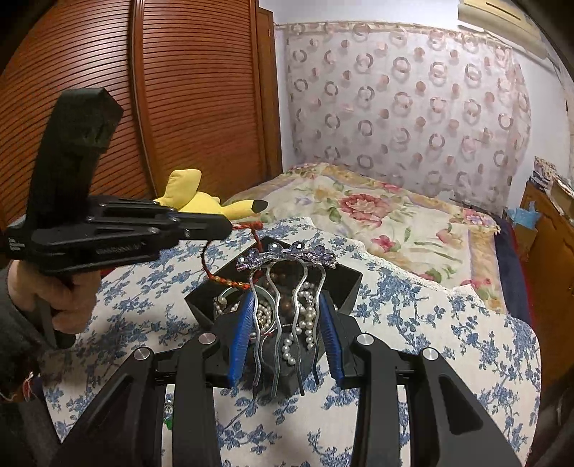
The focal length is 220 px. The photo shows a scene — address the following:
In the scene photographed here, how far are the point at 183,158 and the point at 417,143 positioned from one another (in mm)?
1742

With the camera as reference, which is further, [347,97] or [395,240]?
[347,97]

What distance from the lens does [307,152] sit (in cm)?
212.4

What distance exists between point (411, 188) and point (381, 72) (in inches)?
42.14

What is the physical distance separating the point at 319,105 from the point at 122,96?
172.3 centimetres

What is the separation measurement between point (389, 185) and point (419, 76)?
1082 millimetres

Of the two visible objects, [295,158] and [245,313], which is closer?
[245,313]

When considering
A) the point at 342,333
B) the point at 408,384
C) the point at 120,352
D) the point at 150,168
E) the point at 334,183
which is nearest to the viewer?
the point at 408,384

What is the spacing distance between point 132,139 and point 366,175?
1.869 meters

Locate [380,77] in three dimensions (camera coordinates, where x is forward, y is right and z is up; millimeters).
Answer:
(1334, 784, 1372)

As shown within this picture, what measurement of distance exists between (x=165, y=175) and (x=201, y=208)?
32.4 cm

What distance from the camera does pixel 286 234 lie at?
0.724 metres

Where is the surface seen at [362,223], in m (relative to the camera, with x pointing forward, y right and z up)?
(0.900, 0.328, 0.082)

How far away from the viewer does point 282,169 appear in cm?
218.7

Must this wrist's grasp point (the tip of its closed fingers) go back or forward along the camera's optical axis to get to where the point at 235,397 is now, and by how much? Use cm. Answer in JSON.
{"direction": "forward", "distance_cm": 3.6}

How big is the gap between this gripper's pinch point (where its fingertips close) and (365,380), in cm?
7.4

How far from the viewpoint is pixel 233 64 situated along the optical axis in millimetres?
840

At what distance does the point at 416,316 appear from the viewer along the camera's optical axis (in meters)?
0.218

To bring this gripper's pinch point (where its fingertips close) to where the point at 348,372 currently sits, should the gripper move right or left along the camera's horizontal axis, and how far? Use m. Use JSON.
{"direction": "right", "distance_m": 0.021}

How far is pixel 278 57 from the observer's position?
1601 mm

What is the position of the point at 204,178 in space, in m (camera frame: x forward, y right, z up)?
(0.987, -0.393, 0.309)

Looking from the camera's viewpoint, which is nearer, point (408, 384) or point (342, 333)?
point (408, 384)

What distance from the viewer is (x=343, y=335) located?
0.270 feet

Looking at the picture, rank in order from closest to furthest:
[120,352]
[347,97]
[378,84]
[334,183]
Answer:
[120,352], [334,183], [378,84], [347,97]

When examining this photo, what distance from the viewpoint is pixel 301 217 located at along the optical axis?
88.3 cm

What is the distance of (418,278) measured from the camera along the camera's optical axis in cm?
59.6

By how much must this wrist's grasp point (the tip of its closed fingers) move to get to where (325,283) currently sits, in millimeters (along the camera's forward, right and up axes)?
(113, 43, -9)
